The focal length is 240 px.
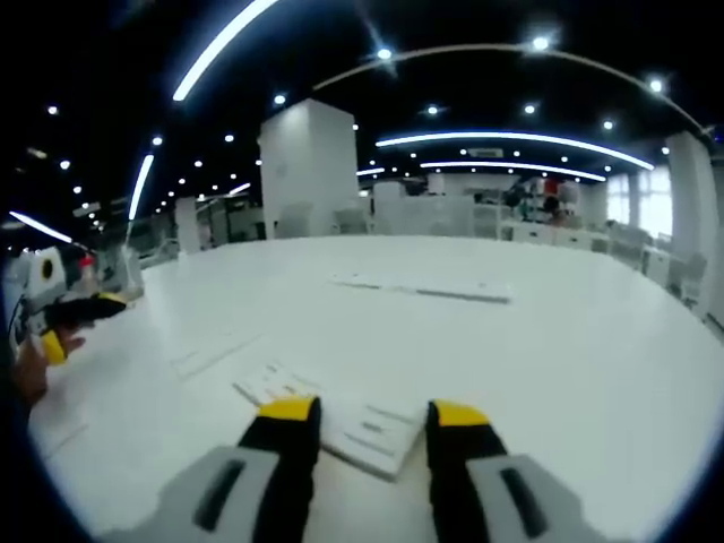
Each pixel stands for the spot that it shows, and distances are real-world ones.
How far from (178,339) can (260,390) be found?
0.549ft

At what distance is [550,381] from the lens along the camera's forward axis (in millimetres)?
123

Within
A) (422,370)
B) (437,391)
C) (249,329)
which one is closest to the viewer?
(437,391)

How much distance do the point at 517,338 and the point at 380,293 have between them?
0.630 ft

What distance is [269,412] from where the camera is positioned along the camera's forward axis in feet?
0.288

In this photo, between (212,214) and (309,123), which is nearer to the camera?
(309,123)

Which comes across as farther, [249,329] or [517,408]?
[249,329]

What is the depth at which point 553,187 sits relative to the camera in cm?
377.8

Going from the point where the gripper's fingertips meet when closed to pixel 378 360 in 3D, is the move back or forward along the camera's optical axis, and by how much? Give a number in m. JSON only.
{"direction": "forward", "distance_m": 0.052}

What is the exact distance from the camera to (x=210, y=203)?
15.587 ft

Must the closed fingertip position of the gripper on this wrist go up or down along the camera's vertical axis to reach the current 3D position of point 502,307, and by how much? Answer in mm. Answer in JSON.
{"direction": "up", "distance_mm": 34}

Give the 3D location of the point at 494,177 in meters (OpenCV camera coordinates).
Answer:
(3.067, -2.751, 4.779)

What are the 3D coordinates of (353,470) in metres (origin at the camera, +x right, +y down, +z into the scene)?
(-0.008, 0.087, 0.090)

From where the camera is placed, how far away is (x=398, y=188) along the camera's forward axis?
2.217m

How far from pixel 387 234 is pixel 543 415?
1.058m

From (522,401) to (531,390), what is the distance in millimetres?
14

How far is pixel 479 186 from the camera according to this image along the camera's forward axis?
197.73 inches

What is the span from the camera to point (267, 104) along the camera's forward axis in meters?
2.486

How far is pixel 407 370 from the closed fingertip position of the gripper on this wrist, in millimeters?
40

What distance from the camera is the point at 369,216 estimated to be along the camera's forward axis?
8.015ft

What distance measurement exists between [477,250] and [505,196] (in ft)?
17.553

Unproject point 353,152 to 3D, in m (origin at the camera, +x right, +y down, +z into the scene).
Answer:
(-0.253, -2.135, 3.260)

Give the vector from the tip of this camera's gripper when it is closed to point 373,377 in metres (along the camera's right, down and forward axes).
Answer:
(-0.008, 0.007, 0.032)

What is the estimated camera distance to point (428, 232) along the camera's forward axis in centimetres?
98.0

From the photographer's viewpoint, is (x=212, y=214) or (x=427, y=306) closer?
(x=427, y=306)

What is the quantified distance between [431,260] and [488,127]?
5.111 metres

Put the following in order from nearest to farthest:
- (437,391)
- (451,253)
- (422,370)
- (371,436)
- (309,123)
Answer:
(371,436)
(437,391)
(422,370)
(451,253)
(309,123)
